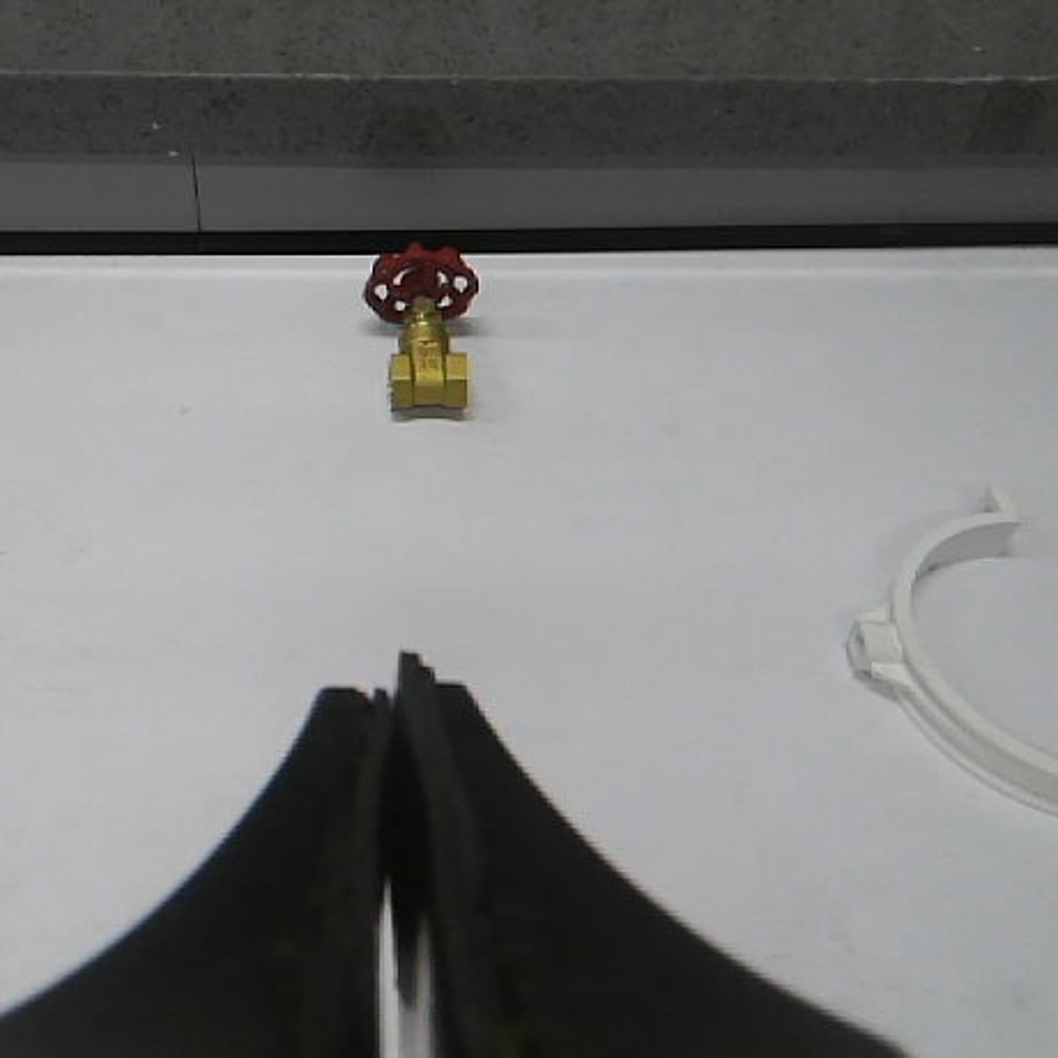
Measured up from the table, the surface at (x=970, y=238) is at 0.0 centimetres.
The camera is 33.4 centimetres above the table.
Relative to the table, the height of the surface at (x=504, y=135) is 6.6 centimetres.
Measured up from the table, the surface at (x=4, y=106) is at 8.3 centimetres.
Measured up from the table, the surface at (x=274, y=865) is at 25.5 centimetres.
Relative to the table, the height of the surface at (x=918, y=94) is 8.7 centimetres.
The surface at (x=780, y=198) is 2.7 centimetres above the table.
